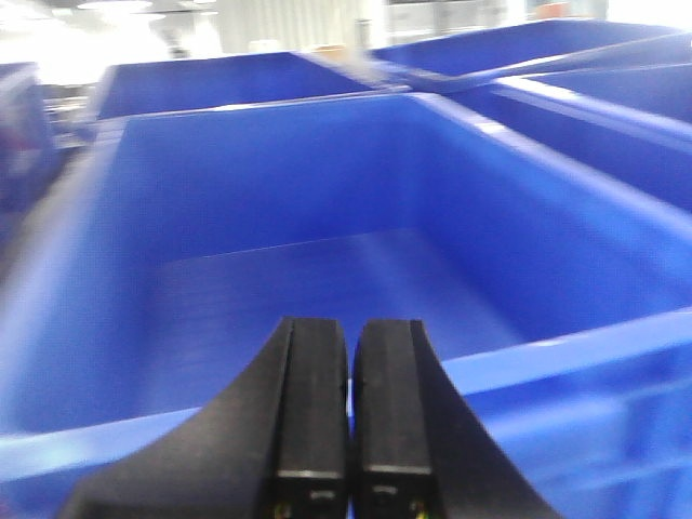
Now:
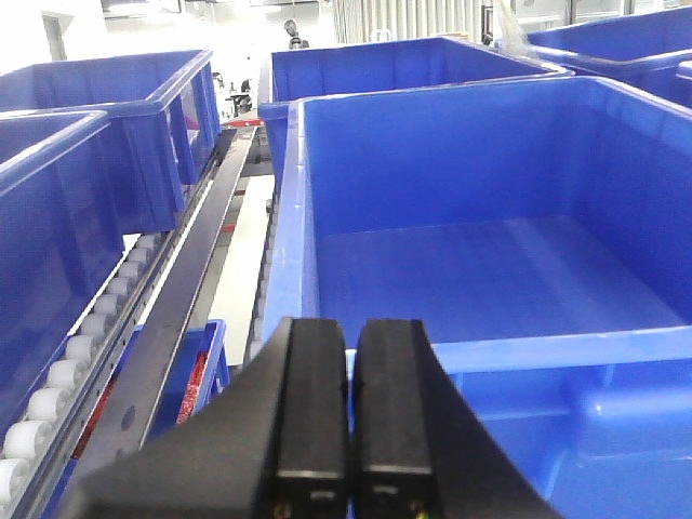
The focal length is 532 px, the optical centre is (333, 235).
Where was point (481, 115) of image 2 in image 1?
[316, 132]
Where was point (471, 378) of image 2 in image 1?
hidden
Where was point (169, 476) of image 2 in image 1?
on the gripper
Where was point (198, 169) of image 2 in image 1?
[27, 195]
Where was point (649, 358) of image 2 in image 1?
hidden
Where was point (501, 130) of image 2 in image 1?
[337, 146]
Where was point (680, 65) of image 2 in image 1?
[496, 81]
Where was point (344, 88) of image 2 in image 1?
[192, 103]
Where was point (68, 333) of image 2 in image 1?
out of view
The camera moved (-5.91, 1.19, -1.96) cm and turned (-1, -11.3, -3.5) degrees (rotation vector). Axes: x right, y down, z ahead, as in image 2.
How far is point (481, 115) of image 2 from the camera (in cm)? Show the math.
In image 1: (316, 132)
Lens distortion: small
Corrected for the turn = (316, 132) rotated by (1, 11.3, 3.5) degrees = (429, 123)
Shift in x = 429 - 481 = -52 px
Pixels from centre = 429 - 333 = 96 px
Depth = (focal length · move right - pixels from centre · move ahead) / shift = (532 · (-5.91) - 96 · (-1.96)) / (-52) = (-3144.12 - (-188.16)) / (-52) = -2955.96 / (-52) = 56.8 cm
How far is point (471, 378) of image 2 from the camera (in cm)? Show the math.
In image 1: hidden, so can't triangulate
Depth ≈ 18.2 cm
